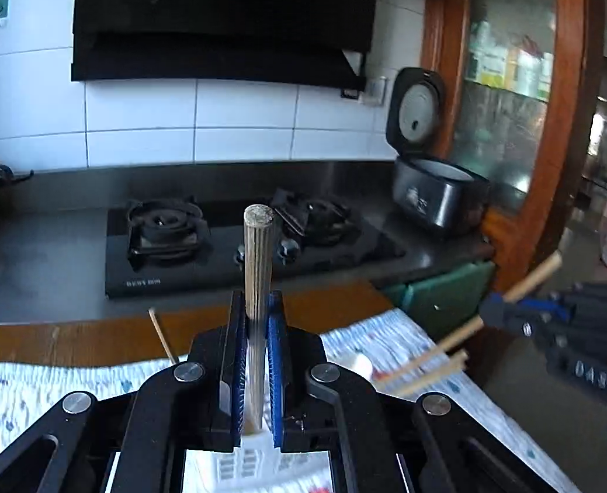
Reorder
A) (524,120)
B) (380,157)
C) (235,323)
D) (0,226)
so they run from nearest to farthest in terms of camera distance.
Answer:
(235,323)
(0,226)
(524,120)
(380,157)

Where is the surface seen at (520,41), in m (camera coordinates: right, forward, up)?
(0.757, 0.902, 0.649)

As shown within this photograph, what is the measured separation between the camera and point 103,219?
2.890ft

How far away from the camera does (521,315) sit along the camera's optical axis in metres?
0.188

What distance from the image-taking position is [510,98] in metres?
1.001

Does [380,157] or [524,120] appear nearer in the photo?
[524,120]

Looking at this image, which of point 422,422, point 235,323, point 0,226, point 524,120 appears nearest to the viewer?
point 422,422

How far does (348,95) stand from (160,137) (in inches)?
25.50

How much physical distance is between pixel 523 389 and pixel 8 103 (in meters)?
2.125

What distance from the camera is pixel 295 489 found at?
1.167ft

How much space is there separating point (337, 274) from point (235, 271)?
235 mm

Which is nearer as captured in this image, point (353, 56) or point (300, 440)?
point (300, 440)

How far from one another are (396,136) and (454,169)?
23.1cm

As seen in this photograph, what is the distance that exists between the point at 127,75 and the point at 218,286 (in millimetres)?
594

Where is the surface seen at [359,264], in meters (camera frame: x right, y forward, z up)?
(0.139, 0.887, -0.045)

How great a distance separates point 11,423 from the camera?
32.0 centimetres

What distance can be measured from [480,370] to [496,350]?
101 millimetres

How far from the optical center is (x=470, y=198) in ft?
3.337

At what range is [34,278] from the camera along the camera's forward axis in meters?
0.610

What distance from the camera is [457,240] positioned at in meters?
1.084

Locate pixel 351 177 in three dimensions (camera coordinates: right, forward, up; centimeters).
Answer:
(17.9, 130.9, 25.0)

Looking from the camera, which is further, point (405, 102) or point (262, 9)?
point (405, 102)

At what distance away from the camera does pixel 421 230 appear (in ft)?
3.645
